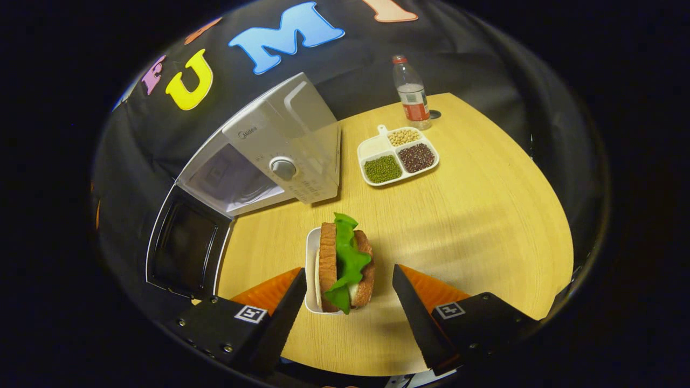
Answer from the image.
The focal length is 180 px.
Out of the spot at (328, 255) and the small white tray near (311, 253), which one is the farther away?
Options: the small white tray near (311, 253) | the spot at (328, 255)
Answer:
the small white tray near (311, 253)
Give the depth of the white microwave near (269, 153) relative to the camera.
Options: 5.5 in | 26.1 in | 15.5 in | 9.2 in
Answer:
9.2 in
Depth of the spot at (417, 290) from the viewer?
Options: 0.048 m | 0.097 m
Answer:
0.097 m
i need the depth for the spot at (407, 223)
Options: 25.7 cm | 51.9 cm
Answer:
25.7 cm
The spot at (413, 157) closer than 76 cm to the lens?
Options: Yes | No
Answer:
Yes
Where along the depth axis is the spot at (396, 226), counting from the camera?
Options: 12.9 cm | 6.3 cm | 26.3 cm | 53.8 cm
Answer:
26.3 cm
